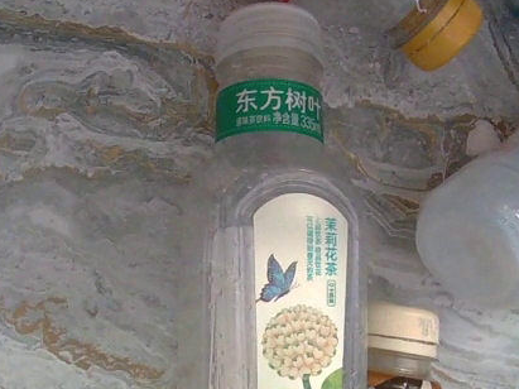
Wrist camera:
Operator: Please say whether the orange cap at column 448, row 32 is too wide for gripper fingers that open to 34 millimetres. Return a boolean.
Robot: false
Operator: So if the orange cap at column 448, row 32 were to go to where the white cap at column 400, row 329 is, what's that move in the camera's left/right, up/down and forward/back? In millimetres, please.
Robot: 15 left, 112 down, 8 forward
